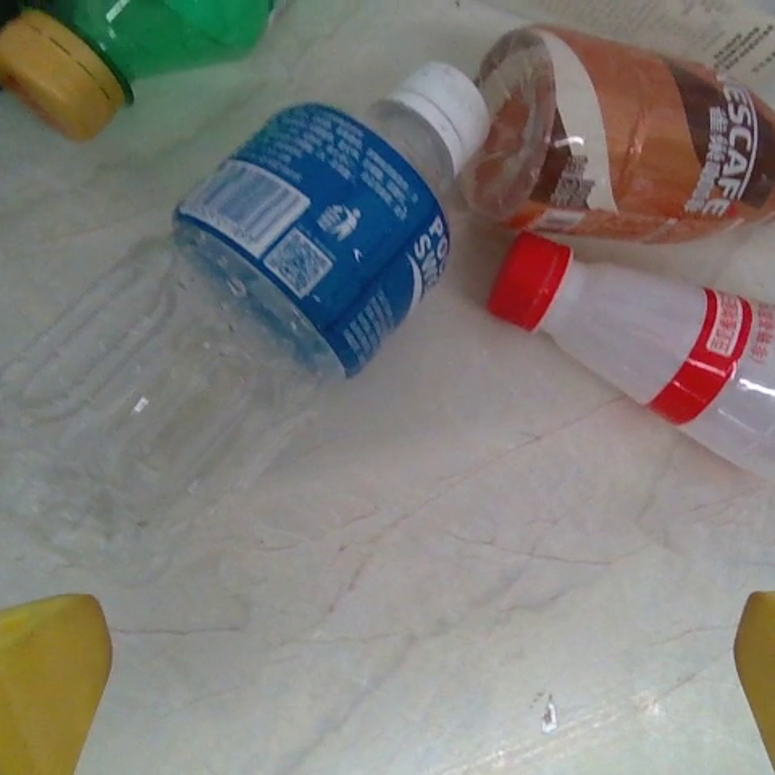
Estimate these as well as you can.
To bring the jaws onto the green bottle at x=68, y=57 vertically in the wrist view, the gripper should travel 7.8 cm up.
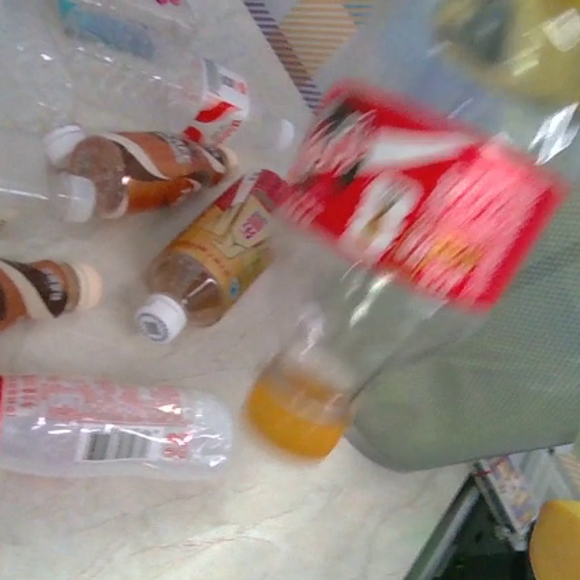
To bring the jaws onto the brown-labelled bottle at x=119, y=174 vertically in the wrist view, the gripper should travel 0.9 cm up.
